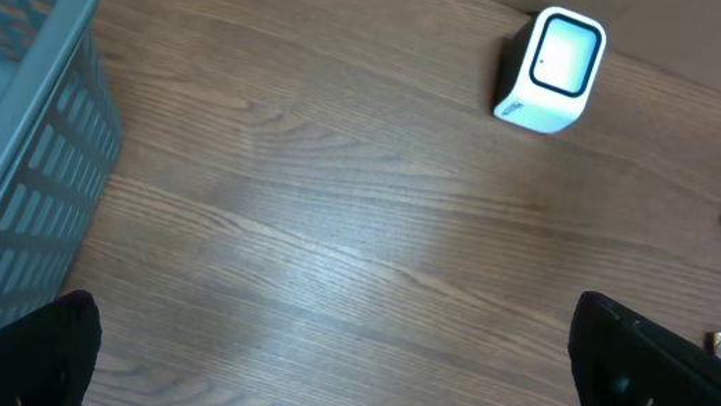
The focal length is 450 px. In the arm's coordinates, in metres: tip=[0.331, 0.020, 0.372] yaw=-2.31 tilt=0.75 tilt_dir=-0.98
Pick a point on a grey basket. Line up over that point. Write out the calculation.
Grey basket: pixel (0, 122)
Where the gripper would land: (244, 287)
Error right in the picture ≈ -0.121 m
Error up in the picture ≈ 0.072 m
Picture right, in the arm's axes = (cos(yaw), sin(yaw)) = (cos(-2.31), sin(-2.31)) = (-0.674, -0.739)
Picture up, in the arm's axes = (-sin(yaw), cos(yaw)) = (0.739, -0.674)
Move = error right × picture right + error up × picture up = -0.121 × (-0.674, -0.739) + 0.072 × (0.739, -0.674) = (0.135, 0.041) m
Goal = tip + move = (0.331, 0.020) + (0.135, 0.041) = (0.466, 0.061) m
Length of the move = √(0.135² + 0.041²) = 0.141 m
Lined up before the move (within 0.02 m)? 0.141 ≥ 0.02, so no
